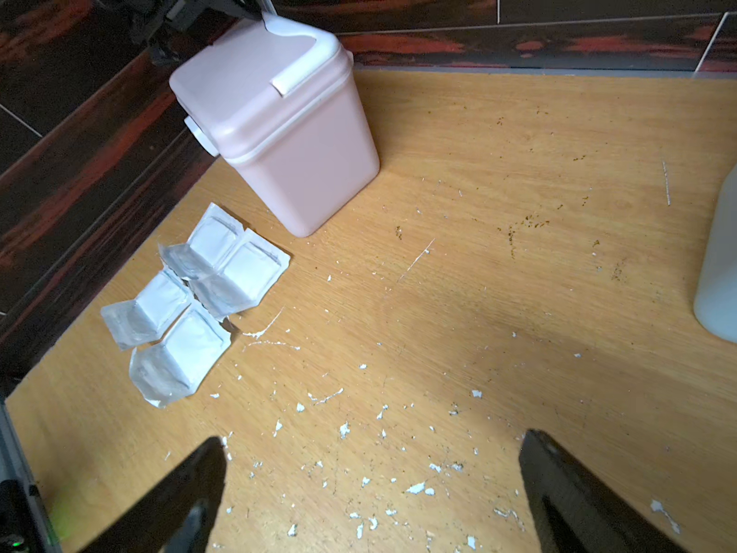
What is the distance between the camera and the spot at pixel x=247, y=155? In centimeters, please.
28.8 centimeters

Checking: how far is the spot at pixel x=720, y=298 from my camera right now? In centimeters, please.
20.2 centimeters

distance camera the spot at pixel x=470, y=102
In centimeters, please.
42.4 centimeters

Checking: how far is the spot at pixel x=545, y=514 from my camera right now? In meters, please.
0.089 meters

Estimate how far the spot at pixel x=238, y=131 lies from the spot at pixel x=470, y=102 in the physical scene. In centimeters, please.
31.3 centimeters

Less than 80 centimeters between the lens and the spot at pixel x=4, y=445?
Yep

